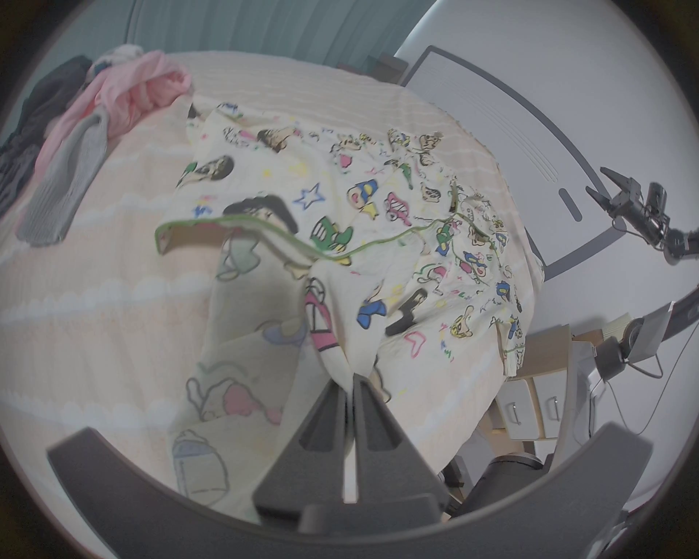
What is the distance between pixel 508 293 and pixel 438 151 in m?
0.452

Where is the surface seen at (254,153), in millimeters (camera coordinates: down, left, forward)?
(-114, 86, 140)

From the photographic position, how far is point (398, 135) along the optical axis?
0.340 metres

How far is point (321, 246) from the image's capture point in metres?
0.141

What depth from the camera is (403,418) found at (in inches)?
4.70

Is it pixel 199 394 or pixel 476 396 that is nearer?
pixel 199 394

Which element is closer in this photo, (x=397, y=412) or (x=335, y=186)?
(x=397, y=412)

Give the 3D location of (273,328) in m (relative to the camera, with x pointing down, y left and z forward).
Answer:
(0.031, 0.047, 0.111)

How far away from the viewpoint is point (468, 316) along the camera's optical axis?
0.192 metres

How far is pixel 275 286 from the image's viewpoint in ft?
0.401

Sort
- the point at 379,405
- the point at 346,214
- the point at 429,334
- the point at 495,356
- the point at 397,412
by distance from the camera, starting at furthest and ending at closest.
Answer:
1. the point at 495,356
2. the point at 346,214
3. the point at 429,334
4. the point at 397,412
5. the point at 379,405

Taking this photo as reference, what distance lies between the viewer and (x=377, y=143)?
0.963ft

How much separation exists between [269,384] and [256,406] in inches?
0.57

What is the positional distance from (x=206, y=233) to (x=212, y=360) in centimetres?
8.7

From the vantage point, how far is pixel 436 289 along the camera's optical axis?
7.48 inches

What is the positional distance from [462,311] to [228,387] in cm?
21.3

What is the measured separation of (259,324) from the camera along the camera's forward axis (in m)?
0.108

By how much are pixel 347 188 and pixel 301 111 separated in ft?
0.755

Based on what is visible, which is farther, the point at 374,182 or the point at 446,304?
the point at 374,182

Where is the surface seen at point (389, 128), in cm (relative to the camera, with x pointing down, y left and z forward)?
(-39.2, -10.5, 40.3)

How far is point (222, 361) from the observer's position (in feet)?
0.293

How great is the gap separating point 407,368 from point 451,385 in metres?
0.064

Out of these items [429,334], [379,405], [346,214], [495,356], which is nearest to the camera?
[379,405]
